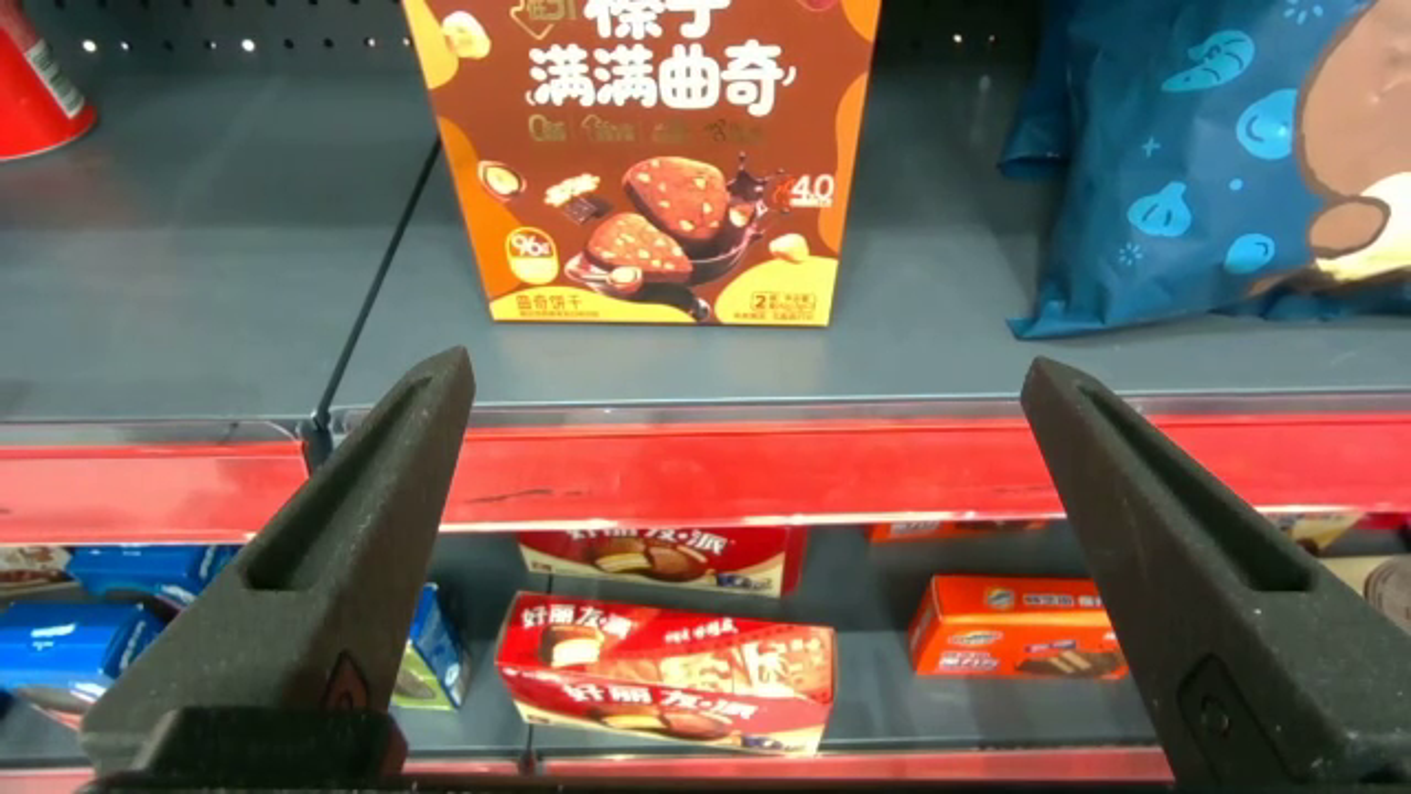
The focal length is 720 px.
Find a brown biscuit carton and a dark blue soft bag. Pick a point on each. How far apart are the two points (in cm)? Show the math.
Brown biscuit carton: pixel (651, 153), depth ≈ 23.1 cm
Dark blue soft bag: pixel (1235, 153), depth ≈ 23.0 cm
Gap across the image ≈ 18.8 cm
Depth gap = 23.1 − 23.0 = 0.1 cm
Distance = √(gap across the image² + depth gap²) = √(18.8² + 0.1²) = 18.8 cm
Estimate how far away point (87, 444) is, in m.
0.262
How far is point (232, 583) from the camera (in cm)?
7.4
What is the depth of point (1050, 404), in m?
0.114
